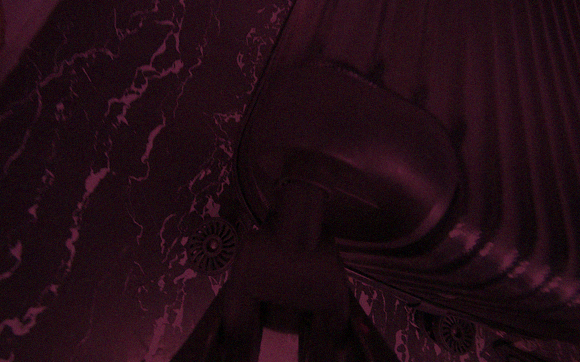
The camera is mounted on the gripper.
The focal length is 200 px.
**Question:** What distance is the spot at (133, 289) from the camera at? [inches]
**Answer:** Around 8.0 inches.

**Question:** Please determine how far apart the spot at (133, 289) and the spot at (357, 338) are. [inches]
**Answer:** Around 8.9 inches.

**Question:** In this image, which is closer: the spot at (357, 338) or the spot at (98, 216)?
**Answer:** The spot at (357, 338).

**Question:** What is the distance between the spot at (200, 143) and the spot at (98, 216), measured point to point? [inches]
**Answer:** Around 4.9 inches.

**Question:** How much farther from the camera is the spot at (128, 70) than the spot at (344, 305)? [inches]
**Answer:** Around 7.2 inches.

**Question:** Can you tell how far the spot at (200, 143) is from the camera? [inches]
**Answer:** Around 10.2 inches.

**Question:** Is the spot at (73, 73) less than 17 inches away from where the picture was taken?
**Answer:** Yes.

